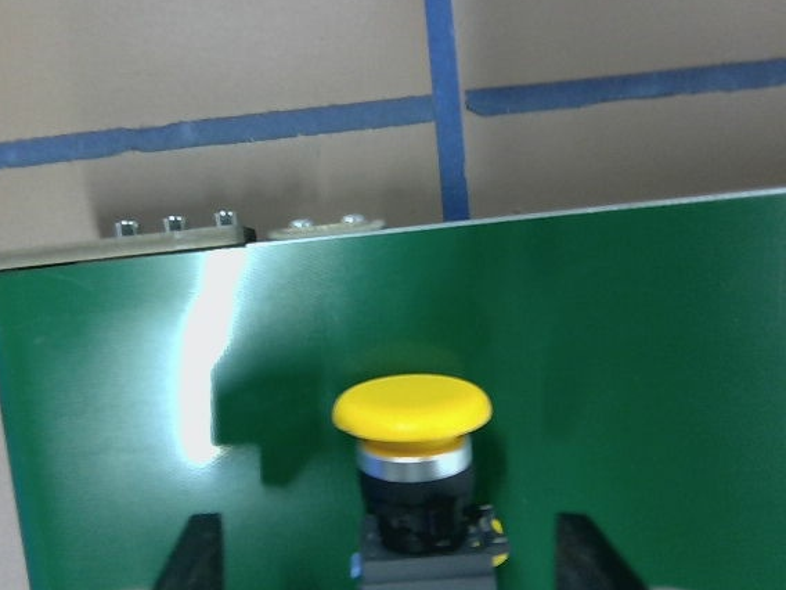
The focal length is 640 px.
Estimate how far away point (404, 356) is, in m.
0.181
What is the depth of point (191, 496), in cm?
18.7
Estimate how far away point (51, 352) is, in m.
0.183
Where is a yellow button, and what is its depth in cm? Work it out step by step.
Position in the image: (413, 406)
Edges: (334, 408), (490, 408)
Apparent span = 490 - 334 = 156 px
True span: about 4.2 cm
Distance = focal length * true span / apparent span = 640 * 4.2 / 156 = 17.2 cm
